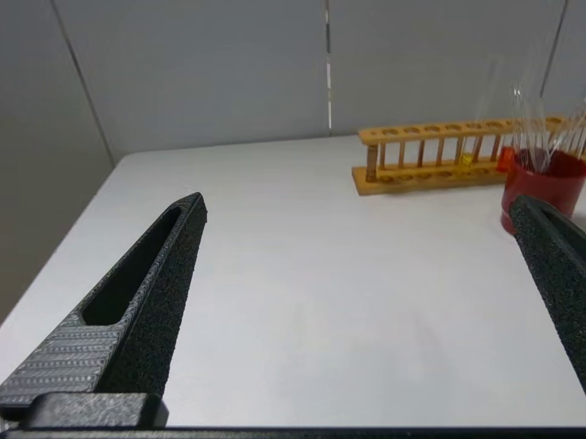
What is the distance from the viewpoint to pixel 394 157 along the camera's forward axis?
62.5cm

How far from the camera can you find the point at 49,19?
632 mm

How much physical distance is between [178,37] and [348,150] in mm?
328

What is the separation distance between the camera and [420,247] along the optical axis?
0.448 meters

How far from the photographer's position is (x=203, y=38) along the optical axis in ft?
2.110

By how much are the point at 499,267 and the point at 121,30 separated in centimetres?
64.7

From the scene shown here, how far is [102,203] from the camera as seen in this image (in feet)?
1.937

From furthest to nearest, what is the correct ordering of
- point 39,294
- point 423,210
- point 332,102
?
point 332,102, point 423,210, point 39,294

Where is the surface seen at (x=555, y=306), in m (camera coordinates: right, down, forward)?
(0.068, 0.023, 0.096)

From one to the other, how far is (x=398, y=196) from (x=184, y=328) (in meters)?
0.319

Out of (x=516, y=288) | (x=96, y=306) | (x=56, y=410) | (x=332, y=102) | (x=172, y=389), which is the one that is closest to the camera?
(x=56, y=410)

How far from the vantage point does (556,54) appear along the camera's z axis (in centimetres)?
64.5

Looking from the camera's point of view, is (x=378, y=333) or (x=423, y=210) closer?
(x=378, y=333)

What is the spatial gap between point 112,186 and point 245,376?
1.369ft

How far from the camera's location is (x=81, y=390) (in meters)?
0.067

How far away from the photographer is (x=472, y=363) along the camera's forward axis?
324mm

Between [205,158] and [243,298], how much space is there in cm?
34.1

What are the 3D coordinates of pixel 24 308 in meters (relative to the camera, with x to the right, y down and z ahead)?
(-0.278, 0.092, 0.433)

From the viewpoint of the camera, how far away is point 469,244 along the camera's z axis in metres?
0.442

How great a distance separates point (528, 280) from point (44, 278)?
1.741 ft

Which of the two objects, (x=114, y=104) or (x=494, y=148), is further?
(x=114, y=104)

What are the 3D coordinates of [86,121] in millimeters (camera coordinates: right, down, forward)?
(-366, -176, 733)

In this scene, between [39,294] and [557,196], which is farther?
[39,294]
